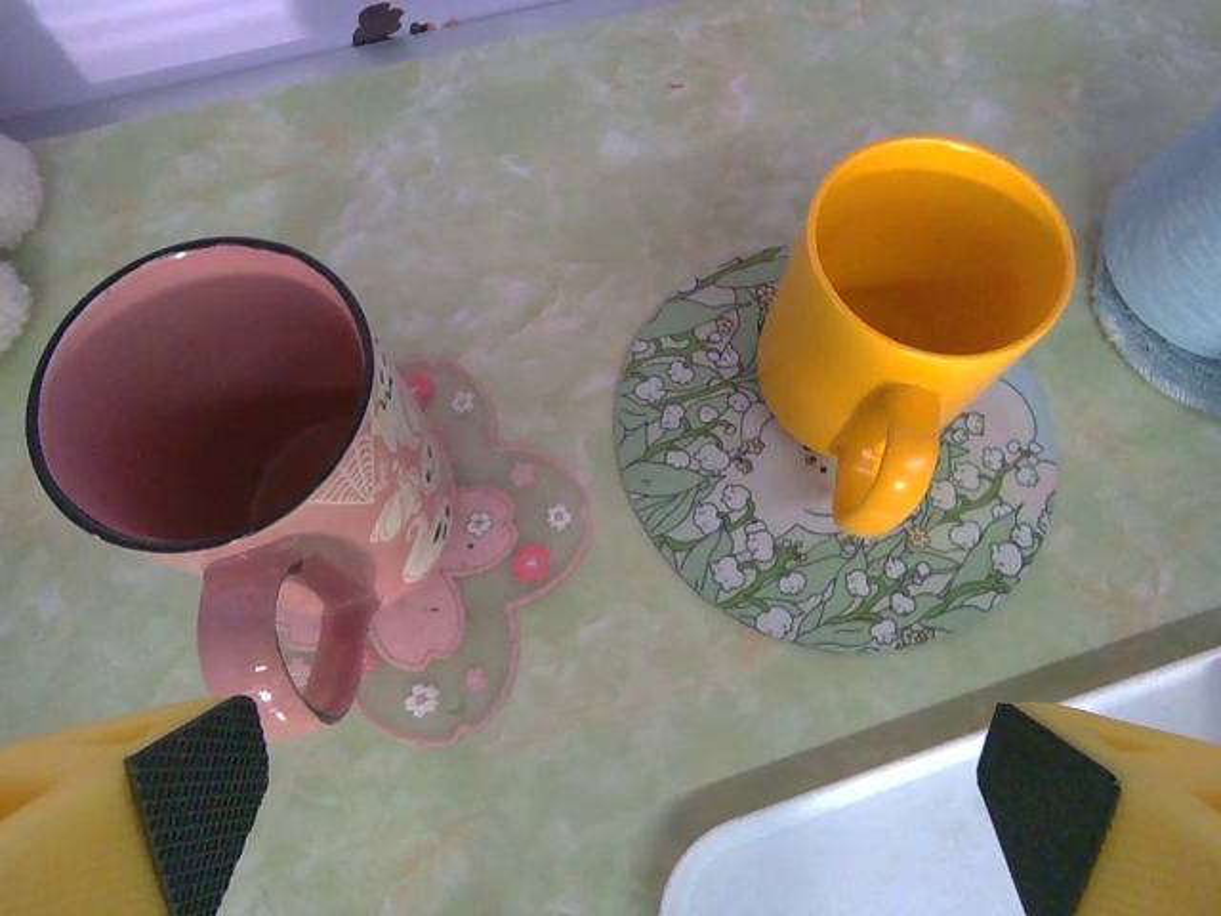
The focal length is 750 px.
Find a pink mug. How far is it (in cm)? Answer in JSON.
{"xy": [222, 420], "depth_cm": 25.3}
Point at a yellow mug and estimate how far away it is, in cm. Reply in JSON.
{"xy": [930, 268], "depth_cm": 28.2}
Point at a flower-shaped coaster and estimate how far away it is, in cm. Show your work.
Pixel: (443, 644)
Edges: (458, 736), (497, 430)
Size in the image = √((497 - 458)² + (736 - 430)²) = 308 px
True size ≈ 11.9 cm
Distance from the camera = focal length × true size / size in the image = 750 × 11.9 / 308 = 29.0 cm
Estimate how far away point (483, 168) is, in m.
0.361
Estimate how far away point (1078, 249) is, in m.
0.342
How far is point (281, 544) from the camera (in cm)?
18.4
